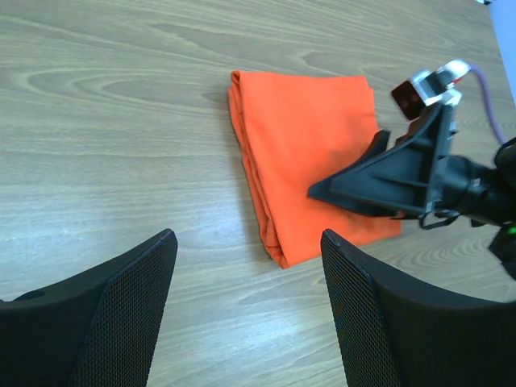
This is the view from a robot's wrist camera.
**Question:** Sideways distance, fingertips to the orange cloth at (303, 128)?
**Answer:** 55mm right

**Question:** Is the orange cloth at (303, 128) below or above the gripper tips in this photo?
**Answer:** Above

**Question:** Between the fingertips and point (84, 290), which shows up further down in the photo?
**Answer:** Point (84, 290)

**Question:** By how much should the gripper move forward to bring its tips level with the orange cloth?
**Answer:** About 203mm

